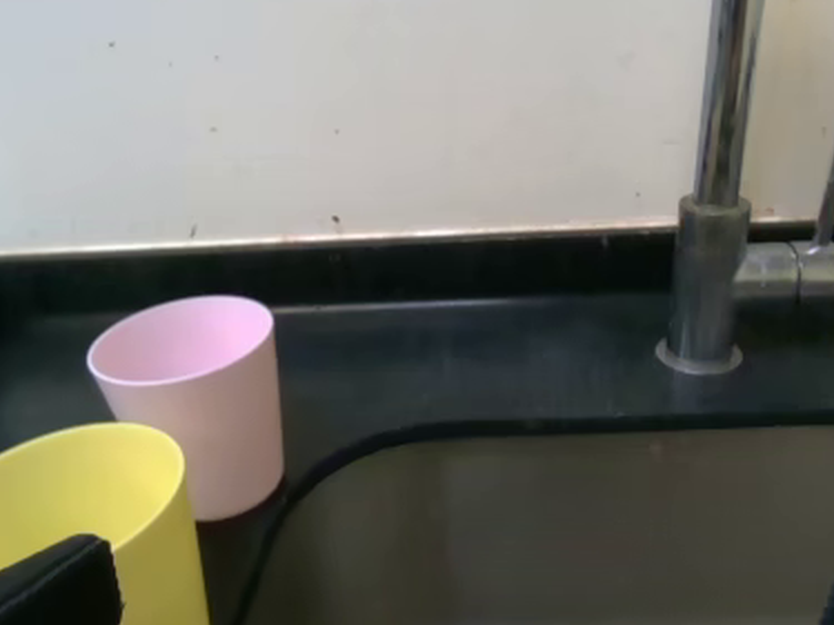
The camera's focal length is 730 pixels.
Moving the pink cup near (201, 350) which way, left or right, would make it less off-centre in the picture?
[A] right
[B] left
[A]
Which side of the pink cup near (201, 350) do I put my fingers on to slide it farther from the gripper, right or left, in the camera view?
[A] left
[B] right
[B]
